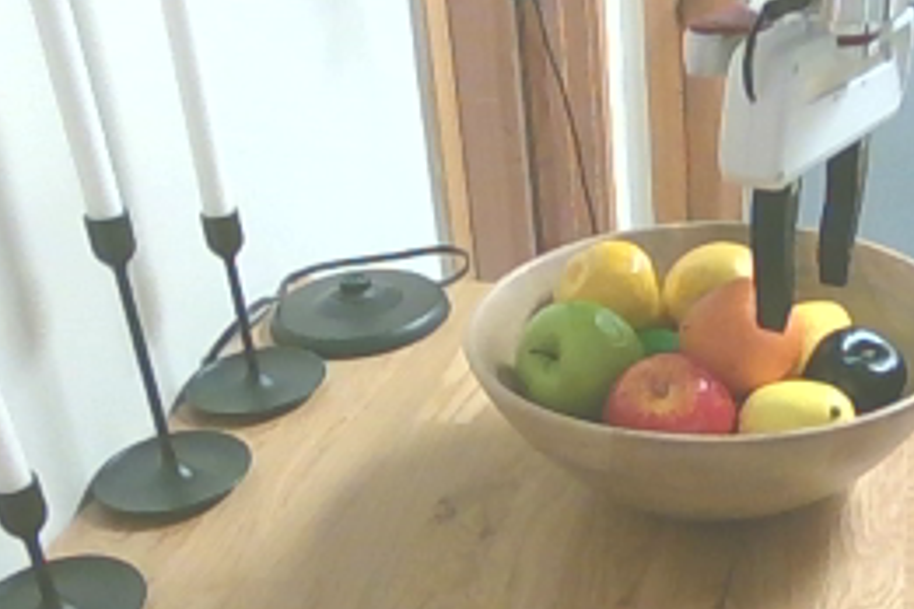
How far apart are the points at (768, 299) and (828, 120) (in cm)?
10.8
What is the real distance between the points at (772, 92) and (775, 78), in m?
0.007
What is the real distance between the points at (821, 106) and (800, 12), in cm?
5.2
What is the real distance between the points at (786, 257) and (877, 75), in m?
0.130
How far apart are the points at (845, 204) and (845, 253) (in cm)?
3.2
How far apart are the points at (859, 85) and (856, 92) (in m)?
0.006
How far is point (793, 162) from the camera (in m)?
0.739
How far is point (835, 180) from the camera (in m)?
0.856
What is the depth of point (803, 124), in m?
0.740
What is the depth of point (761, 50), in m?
0.707
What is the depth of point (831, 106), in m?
0.769
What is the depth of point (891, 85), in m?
0.845
